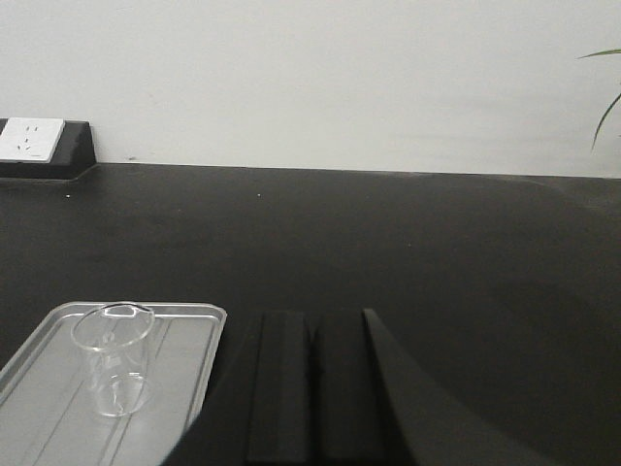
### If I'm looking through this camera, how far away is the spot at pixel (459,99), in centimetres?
77.2 cm

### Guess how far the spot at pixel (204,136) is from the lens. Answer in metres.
0.796 m

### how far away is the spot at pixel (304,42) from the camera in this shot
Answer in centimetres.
73.5 cm

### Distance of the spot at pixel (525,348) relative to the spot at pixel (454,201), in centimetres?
32.9 cm

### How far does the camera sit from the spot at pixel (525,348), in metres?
0.405 m

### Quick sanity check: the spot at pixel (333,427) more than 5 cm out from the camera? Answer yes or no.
yes

